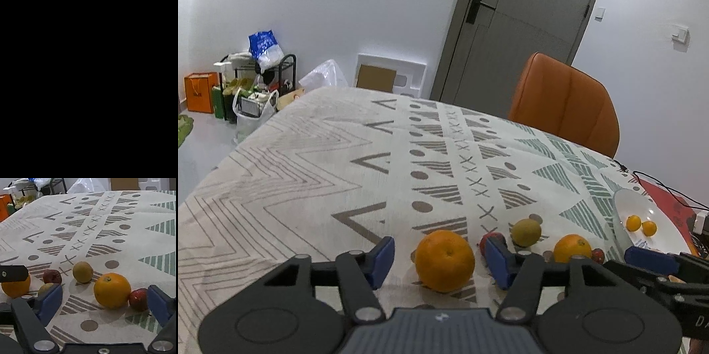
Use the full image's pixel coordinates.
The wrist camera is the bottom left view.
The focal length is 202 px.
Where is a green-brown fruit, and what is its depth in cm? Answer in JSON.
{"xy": [83, 272], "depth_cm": 24.2}
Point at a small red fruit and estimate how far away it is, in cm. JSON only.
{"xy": [139, 298], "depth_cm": 19.0}
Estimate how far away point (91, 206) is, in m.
0.45
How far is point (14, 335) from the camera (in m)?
0.18
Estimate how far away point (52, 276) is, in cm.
24.6
